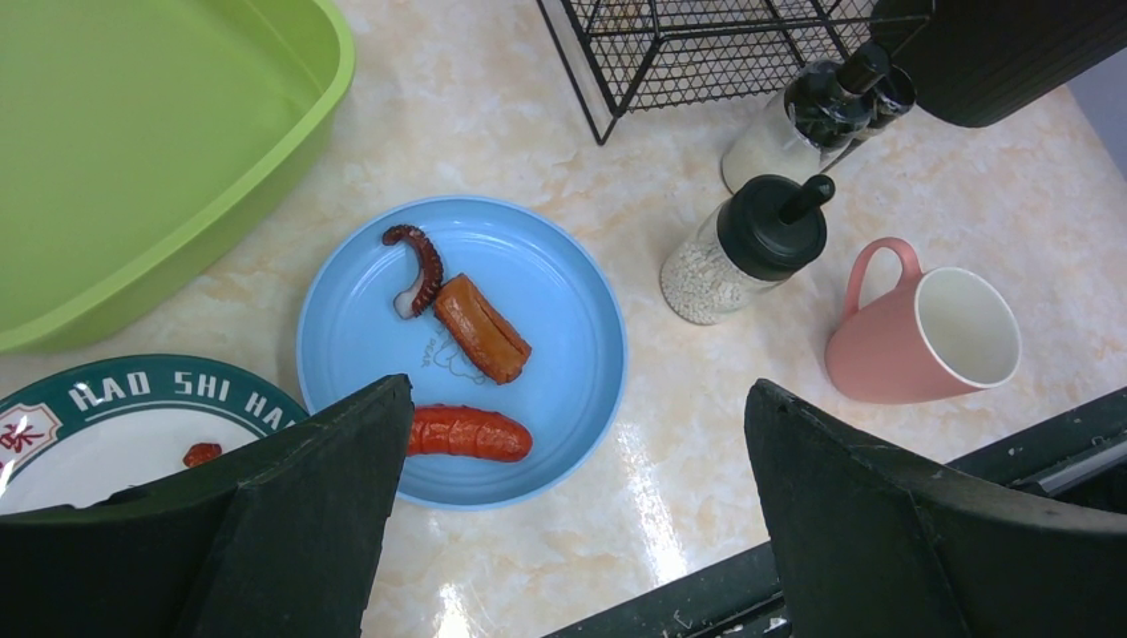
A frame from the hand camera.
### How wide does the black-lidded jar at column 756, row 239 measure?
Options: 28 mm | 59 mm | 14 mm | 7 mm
59 mm

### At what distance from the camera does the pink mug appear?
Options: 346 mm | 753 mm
346 mm

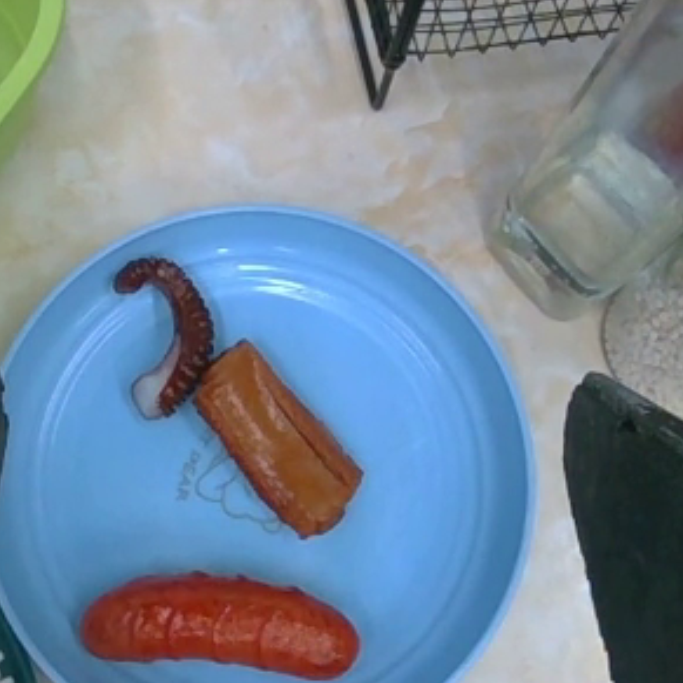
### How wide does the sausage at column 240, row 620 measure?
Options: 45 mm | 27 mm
27 mm

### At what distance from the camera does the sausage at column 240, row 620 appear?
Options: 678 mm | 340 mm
340 mm

